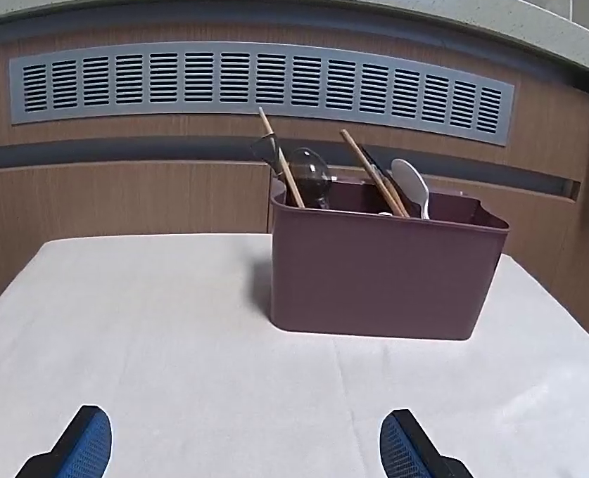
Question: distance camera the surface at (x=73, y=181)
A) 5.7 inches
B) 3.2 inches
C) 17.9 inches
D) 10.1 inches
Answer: C)

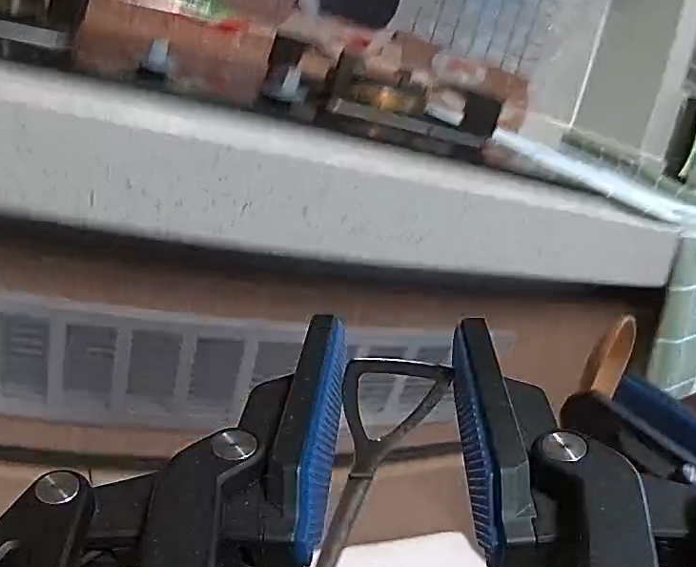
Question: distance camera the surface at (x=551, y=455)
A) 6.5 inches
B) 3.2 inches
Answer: B)

